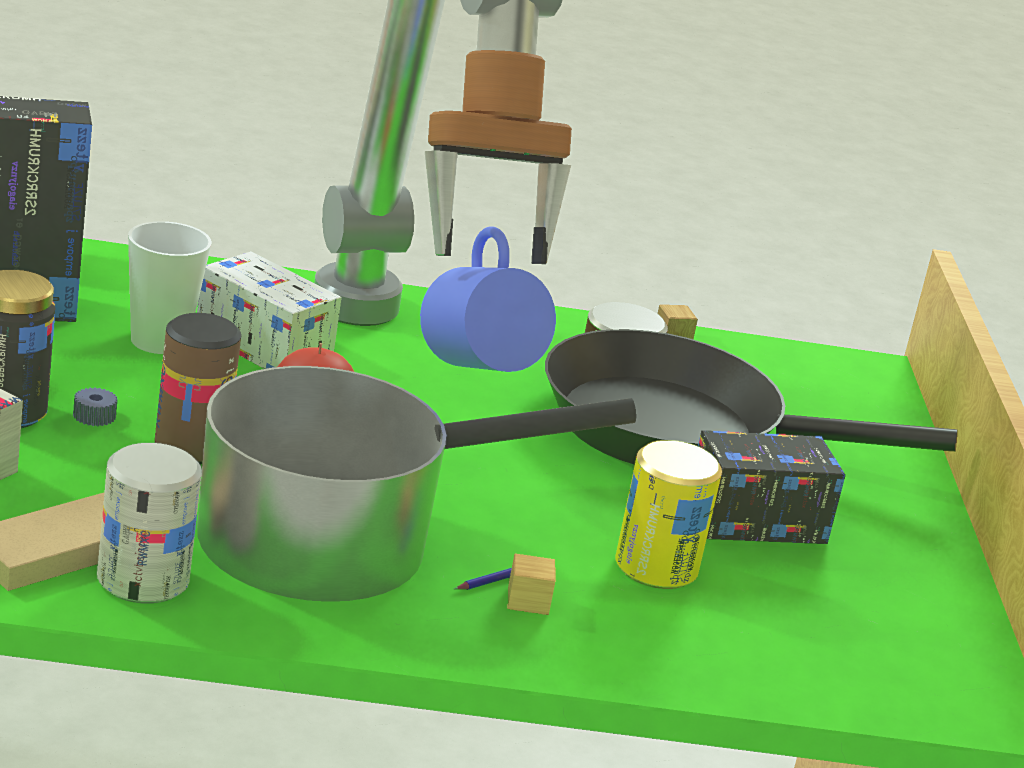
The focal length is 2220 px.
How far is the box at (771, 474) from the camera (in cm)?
205.4
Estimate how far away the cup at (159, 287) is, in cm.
212.5
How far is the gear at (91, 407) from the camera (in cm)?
195.6
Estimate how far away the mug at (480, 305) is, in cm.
206.3
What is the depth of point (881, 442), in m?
2.136
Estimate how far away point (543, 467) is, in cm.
208.2
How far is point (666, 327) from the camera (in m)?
2.332
